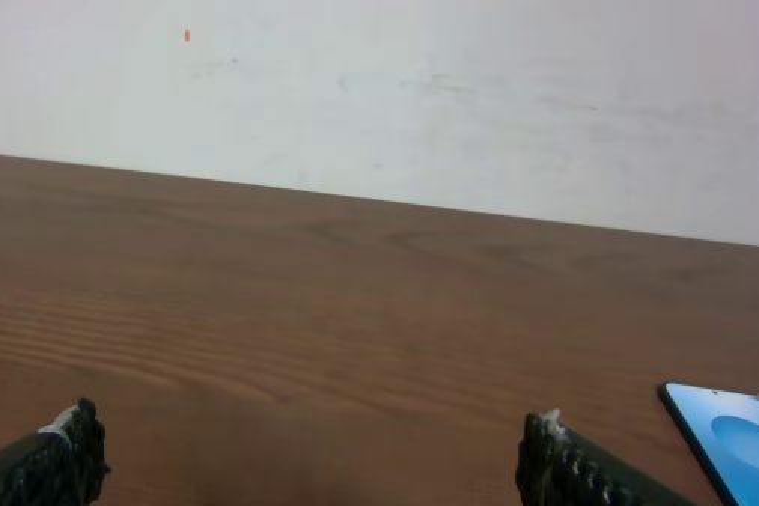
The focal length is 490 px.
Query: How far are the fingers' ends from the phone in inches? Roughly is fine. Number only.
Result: 15
